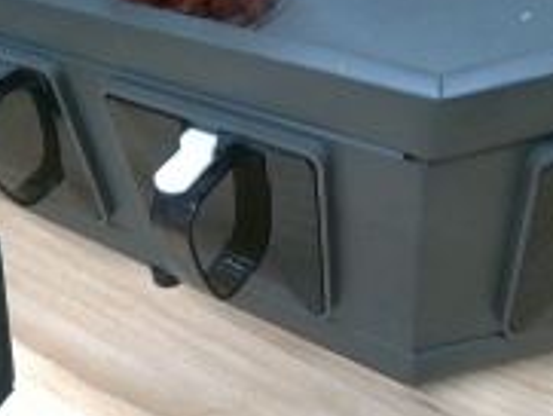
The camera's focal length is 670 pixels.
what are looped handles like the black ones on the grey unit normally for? They're for gripping, so you can pull or hold what they're attached to.
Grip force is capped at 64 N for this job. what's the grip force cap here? The grip force cap is 64 N.
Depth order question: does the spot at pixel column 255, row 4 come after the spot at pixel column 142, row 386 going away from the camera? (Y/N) N
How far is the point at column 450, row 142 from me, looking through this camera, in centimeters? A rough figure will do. approx. 17 centimetres
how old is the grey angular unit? Can't tell from the photo.
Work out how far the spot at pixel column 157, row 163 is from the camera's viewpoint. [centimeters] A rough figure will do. approx. 23 centimetres
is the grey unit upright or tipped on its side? It's sitting upright on the wood-grain surface.
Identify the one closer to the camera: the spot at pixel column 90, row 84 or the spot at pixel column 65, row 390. the spot at pixel column 90, row 84
